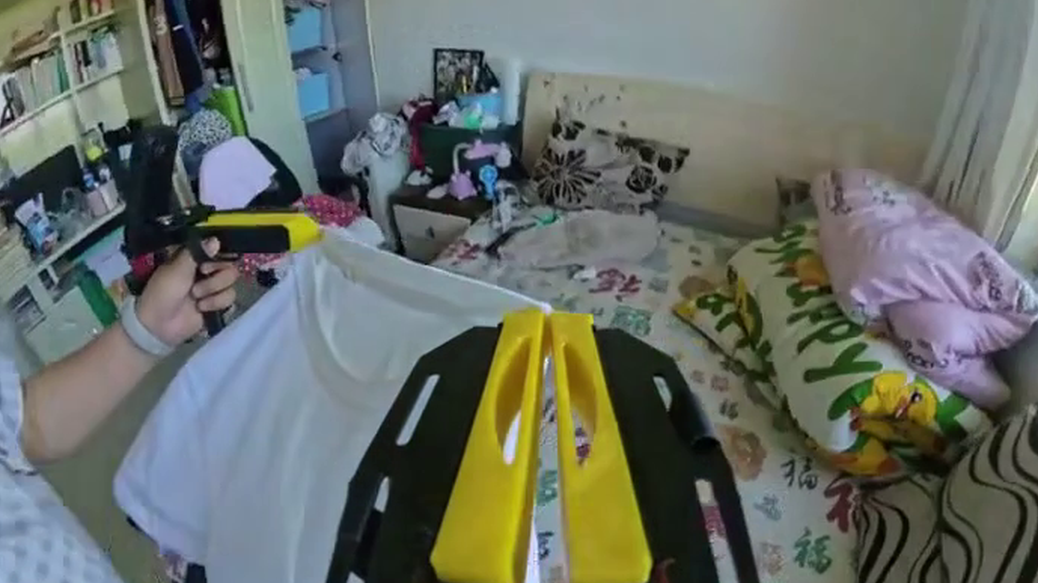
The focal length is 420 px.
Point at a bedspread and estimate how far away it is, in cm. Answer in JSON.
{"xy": [799, 511], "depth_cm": 75.5}
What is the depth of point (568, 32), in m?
1.616
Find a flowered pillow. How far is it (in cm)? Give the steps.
Position in the image: (577, 164)
Opposite edges: (539, 156), (668, 190)
Size in the image = √((668 − 539)² + (190 − 156)²) = 133 px
Real size ≈ 54.1 cm
Depth = focal length × real size / size in the image = 420 × 54.1 / 133 = 170.8 cm
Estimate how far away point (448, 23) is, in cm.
178.9
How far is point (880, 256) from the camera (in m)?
0.745
